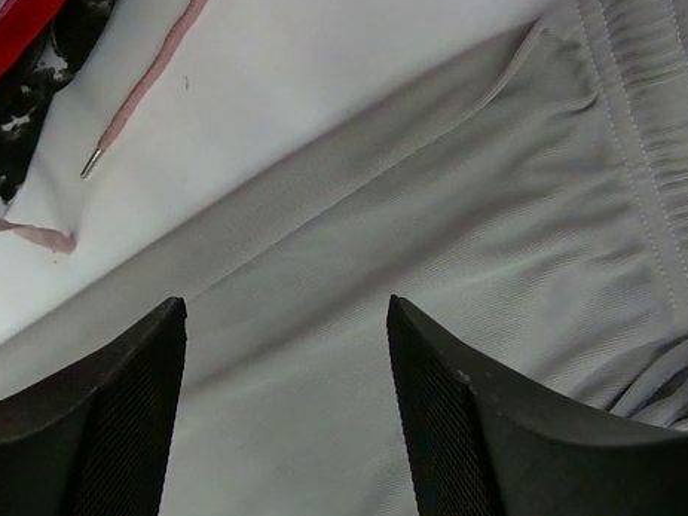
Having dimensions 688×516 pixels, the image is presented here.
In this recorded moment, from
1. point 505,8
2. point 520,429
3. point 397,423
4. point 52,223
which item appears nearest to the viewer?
point 520,429

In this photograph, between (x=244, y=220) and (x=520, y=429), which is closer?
(x=520, y=429)

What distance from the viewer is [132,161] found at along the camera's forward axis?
0.255m

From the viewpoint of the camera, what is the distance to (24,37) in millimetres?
201

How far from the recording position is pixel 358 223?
0.774ft

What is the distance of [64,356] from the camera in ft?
0.908

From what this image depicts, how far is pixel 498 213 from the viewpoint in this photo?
0.223 meters

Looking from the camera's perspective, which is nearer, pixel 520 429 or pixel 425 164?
pixel 520 429

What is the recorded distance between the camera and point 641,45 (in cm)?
20.2

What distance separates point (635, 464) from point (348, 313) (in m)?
0.197

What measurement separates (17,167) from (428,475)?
0.241m

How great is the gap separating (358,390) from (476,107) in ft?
0.403

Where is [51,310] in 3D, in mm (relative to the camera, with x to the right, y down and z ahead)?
(-145, 26, 276)

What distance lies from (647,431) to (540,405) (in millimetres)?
15

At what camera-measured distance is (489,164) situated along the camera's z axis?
8.68 inches

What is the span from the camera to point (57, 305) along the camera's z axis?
0.275m

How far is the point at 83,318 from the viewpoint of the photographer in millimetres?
272

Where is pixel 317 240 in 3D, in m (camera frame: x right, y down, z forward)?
(-0.011, -0.008, 0.241)

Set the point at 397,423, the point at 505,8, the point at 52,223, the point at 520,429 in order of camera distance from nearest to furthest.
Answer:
1. the point at 520,429
2. the point at 505,8
3. the point at 397,423
4. the point at 52,223

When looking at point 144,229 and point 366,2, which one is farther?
point 144,229

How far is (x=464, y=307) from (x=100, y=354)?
0.157 meters

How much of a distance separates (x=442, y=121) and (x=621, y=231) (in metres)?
0.074

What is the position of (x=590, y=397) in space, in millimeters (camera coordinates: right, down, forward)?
(91, 52, 227)
